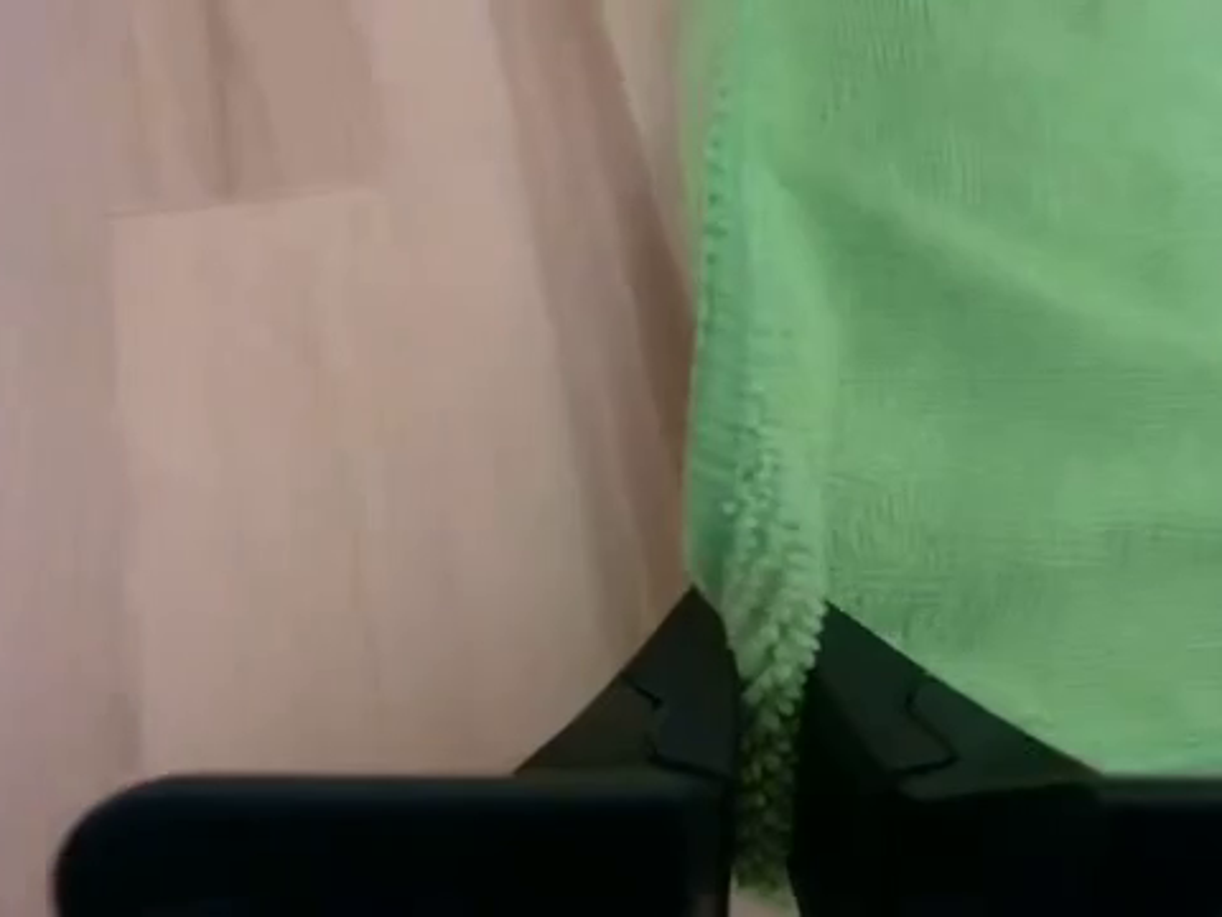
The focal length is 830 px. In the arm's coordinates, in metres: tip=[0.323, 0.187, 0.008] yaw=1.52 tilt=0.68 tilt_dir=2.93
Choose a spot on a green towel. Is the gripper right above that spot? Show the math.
Green towel: pixel (1083, 416)
Where the gripper would land: (712, 623)
Error right in the picture ≈ 0.062 m
Error up in the picture ≈ 0.034 m
Picture right, in the arm's axes = (cos(yaw), sin(yaw)) = (cos(1.52), sin(1.52)) = (0.051, 0.999)
Picture up, in the arm's axes = (-sin(yaw), cos(yaw)) = (-0.999, 0.051)
Move = error right × picture right + error up × picture up = 0.062 × (0.051, 0.999) + 0.034 × (-0.999, 0.051) = (-0.031, 0.064) m
Target = tip + move = (0.323, 0.187) + (-0.031, 0.064) = (0.292, 0.251) m
Distance to move = √((-0.031)² + 0.064²) = 0.071 m
Lined up (within 0.02 m)? 0.071 ≥ 0.02, so no
